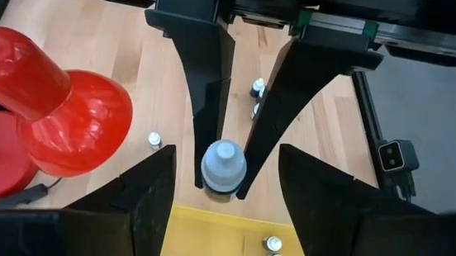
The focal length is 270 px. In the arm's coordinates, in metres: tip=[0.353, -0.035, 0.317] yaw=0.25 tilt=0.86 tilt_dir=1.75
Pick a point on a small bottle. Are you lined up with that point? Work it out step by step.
Small bottle: pixel (224, 165)
Where the gripper would land if lowered vertically: (230, 156)
Offset right in the picture ≈ -0.004 m
Offset up in the picture ≈ -0.006 m
Picture right, in the arm's axes = (cos(yaw), sin(yaw)) = (cos(0.25), sin(0.25)) = (0.969, 0.247)
Picture up, in the arm's axes = (-sin(yaw), cos(yaw)) = (-0.247, 0.969)
Move = offset right × picture right + offset up × picture up = -0.004 × (0.969, 0.247) + (-0.006) × (-0.247, 0.969) = (-0.002, -0.007) m
Target = tip + move = (0.353, -0.035) + (-0.002, -0.007) = (0.351, -0.042) m
Length of the move = √((-0.002)² + (-0.007)²) = 0.007 m
Lined up (within 0.02 m)? 0.007 < 0.02, so yes
